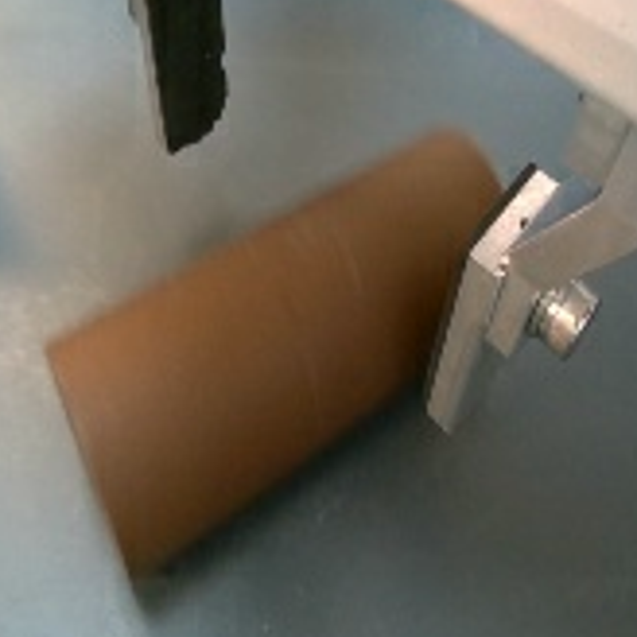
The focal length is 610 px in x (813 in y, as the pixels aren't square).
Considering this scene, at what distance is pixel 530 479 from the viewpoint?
151mm

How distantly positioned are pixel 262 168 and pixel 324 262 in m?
0.077

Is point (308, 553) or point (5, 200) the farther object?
point (5, 200)

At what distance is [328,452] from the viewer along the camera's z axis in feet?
0.487

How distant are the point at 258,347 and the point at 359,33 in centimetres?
14.8

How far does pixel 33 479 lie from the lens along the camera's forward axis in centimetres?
13.6

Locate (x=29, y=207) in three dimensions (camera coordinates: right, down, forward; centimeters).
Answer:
(-8.6, -2.5, 17.6)

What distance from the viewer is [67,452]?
0.462ft

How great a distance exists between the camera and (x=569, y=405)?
6.39 inches

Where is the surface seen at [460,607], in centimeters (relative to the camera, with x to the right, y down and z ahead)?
(3.1, 4.8, 13.4)

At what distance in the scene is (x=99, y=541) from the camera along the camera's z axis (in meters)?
0.132

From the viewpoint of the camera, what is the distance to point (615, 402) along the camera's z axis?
0.164 metres

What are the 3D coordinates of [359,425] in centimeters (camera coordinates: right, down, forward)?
(1.0, 2.0, 15.3)

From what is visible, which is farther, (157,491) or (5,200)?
(5,200)

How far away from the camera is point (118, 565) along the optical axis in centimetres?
13.0

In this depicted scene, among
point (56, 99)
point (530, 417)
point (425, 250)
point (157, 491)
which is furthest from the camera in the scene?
point (56, 99)

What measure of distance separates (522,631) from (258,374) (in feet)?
0.240

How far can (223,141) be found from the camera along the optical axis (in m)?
0.198

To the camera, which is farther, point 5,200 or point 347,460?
point 5,200

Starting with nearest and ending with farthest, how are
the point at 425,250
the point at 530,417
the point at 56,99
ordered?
the point at 425,250 → the point at 530,417 → the point at 56,99

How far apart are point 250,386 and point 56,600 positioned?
5.7 cm
